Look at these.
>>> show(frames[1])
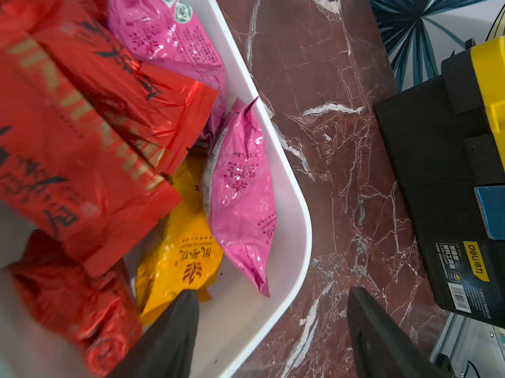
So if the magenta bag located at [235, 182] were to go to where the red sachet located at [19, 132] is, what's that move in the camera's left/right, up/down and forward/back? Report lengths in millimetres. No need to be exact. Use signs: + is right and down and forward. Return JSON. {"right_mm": -85, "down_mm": -23, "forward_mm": -39}
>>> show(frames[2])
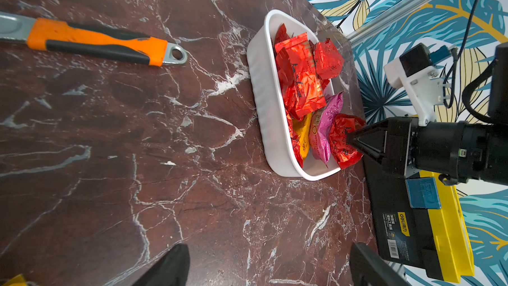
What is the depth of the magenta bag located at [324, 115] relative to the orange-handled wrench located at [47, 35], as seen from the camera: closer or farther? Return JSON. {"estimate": "farther"}
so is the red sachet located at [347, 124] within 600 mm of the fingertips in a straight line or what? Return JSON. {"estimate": true}
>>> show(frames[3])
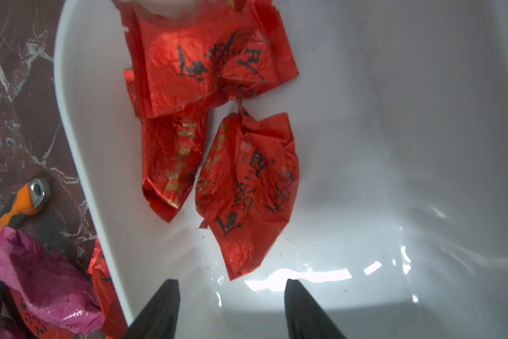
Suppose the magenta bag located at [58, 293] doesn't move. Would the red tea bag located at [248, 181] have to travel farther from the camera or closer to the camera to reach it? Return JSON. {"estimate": "farther"}
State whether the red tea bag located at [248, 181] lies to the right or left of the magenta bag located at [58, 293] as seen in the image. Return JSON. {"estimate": "right"}
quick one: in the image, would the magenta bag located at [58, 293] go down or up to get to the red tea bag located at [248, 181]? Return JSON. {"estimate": "up"}
